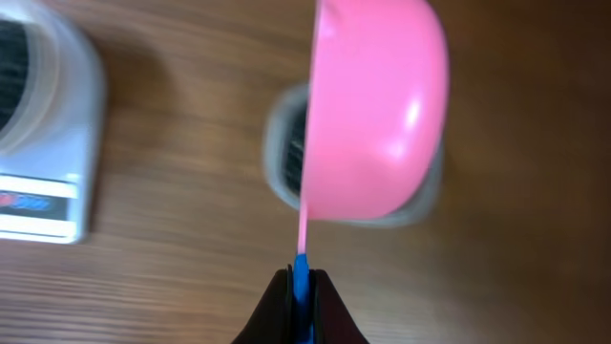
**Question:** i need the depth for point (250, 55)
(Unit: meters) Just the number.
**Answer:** 0.341

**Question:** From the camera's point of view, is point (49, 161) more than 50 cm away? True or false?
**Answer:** false

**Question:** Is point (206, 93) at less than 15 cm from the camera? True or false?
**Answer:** false

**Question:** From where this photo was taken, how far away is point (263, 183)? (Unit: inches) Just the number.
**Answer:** 13.6

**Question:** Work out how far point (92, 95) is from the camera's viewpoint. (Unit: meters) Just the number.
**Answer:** 0.291

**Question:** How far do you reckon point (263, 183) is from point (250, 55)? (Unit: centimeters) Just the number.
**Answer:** 14.2

